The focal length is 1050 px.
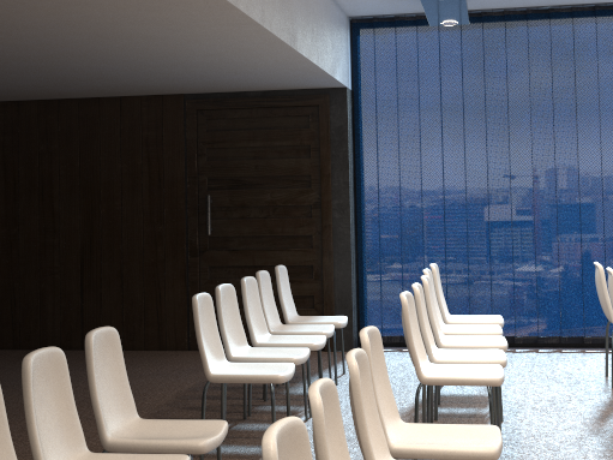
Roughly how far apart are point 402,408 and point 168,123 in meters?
4.13

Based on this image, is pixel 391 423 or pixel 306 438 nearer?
pixel 306 438

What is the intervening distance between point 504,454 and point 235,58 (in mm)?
3375

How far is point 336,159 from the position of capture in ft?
32.3

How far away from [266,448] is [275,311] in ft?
18.5

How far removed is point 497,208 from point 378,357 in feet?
18.2

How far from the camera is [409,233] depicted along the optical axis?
9.97 meters

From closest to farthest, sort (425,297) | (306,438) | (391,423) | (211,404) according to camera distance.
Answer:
(306,438)
(391,423)
(425,297)
(211,404)

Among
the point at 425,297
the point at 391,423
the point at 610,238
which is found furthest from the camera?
the point at 610,238

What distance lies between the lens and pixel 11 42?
6576 mm

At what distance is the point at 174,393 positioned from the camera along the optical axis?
7.97 metres

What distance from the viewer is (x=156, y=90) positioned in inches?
383

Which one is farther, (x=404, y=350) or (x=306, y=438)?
(x=404, y=350)

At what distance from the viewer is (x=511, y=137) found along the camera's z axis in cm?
976

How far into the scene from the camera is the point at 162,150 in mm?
10110

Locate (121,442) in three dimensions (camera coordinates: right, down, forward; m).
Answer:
(-0.75, 0.85, 4.33)

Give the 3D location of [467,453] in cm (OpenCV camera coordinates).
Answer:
(61, 84, 410)

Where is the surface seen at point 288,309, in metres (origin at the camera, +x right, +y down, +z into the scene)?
(-0.15, 0.63, 8.55)

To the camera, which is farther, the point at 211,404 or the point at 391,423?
the point at 211,404

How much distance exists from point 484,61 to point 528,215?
1.49m

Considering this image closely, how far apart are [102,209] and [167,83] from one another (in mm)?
1724

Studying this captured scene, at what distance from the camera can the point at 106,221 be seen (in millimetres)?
10237

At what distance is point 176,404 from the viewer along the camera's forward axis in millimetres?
7550
